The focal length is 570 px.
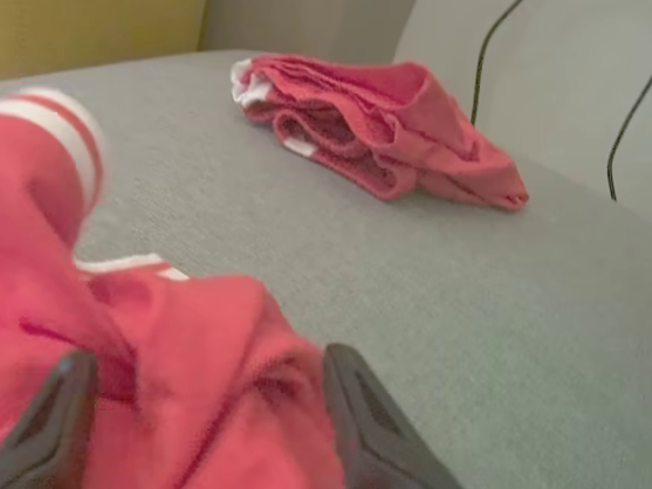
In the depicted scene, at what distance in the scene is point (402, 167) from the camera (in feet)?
1.147

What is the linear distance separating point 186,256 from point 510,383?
0.155 metres

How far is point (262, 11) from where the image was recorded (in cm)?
72.3

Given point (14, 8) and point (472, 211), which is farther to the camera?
point (14, 8)

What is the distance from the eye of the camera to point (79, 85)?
38.4 cm

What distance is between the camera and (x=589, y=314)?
347 millimetres

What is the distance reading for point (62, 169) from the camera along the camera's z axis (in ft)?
0.345

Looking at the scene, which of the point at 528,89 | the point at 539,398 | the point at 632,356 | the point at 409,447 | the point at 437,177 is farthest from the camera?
the point at 528,89

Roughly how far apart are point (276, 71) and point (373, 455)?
0.331 meters

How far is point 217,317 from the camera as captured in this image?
10.7 centimetres

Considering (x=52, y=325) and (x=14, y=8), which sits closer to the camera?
(x=52, y=325)

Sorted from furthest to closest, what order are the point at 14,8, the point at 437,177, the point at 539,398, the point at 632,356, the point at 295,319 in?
1. the point at 14,8
2. the point at 437,177
3. the point at 632,356
4. the point at 539,398
5. the point at 295,319

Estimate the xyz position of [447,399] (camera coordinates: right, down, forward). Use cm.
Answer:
(4.9, 6.4, 24.2)

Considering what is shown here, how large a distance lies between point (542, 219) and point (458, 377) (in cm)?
21.1

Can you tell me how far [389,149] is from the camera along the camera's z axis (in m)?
0.325

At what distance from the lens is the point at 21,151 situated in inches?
3.95

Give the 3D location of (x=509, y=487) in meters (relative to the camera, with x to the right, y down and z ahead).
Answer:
(0.068, 0.091, 0.220)

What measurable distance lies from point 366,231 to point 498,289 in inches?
2.98

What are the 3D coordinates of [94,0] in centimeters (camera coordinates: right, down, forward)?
(-22.9, -24.5, 56.3)

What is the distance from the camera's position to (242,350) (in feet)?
0.330

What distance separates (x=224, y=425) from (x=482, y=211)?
0.335 meters

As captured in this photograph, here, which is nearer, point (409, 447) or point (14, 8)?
point (409, 447)

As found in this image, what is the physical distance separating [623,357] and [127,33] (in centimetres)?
55.7
